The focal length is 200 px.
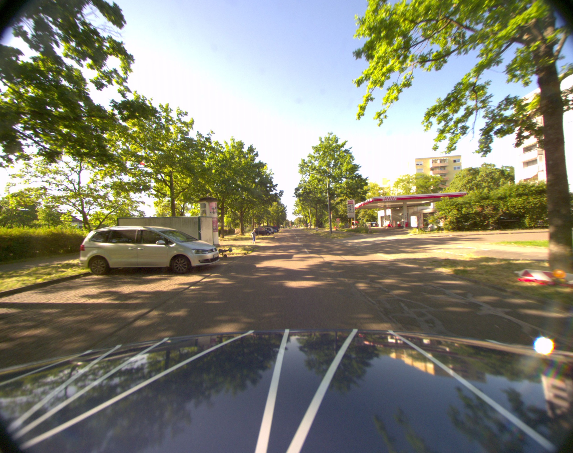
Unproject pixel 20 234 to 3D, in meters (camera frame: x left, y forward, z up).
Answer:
(16.76, 12.62, -0.34)

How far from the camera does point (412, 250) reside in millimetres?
11658

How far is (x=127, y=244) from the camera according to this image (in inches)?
278

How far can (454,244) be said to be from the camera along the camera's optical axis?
503 inches

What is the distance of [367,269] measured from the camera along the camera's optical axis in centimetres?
777

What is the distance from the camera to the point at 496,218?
61.6 feet

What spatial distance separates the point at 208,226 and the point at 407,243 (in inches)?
545

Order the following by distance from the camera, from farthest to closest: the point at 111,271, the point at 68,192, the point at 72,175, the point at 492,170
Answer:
1. the point at 492,170
2. the point at 72,175
3. the point at 68,192
4. the point at 111,271

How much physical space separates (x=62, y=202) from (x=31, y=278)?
10.0m

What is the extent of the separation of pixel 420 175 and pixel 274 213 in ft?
163

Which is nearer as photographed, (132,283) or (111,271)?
(132,283)

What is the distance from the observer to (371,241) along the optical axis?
60.0 ft

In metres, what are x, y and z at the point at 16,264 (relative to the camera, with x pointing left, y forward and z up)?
(15.62, 11.57, -2.06)

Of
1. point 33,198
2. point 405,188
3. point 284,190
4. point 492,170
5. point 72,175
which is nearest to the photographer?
point 33,198

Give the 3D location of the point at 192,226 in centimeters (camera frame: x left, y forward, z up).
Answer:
(469, 993, 13)

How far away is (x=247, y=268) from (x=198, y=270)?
1.95 metres

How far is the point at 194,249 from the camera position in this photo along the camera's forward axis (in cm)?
738

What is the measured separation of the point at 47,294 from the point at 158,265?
2.70 m

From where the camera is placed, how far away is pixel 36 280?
21.9 ft

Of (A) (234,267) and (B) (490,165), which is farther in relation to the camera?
(B) (490,165)

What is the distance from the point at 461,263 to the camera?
7783 mm

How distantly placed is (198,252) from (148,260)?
169cm

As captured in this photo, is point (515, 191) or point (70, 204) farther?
point (515, 191)
